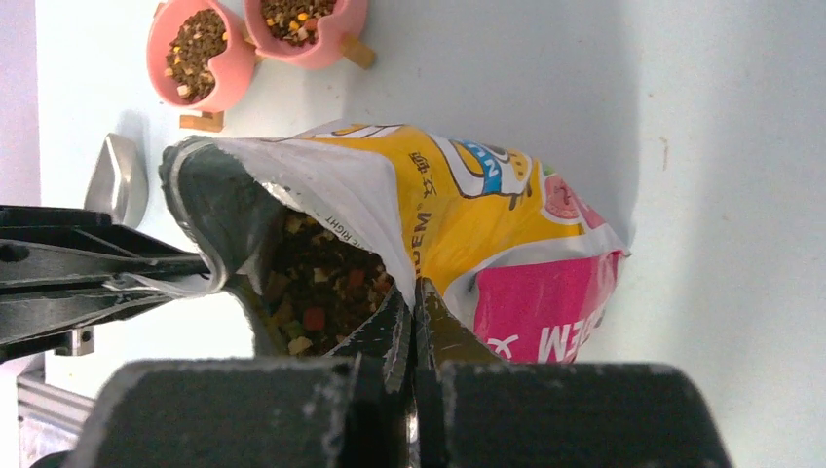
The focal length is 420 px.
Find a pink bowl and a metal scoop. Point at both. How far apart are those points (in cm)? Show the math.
Pink bowl: at (231, 65), depth ≈ 44.6 cm
Metal scoop: at (119, 187), depth ≈ 55.9 cm
Offset in the image plane ≈ 23.3 cm
Depth offset = 55.9 - 44.6 = 11.3 cm
Total distance = √(offset in the image plane² + depth offset²) = √(23.3² + 11.3²) = 25.9 cm
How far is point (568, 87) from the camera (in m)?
0.379
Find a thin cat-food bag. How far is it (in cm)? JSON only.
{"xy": [548, 253], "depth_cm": 22.2}
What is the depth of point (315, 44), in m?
0.437
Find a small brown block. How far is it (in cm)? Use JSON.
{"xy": [359, 54], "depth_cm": 41.5}
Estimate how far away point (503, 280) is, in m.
0.196
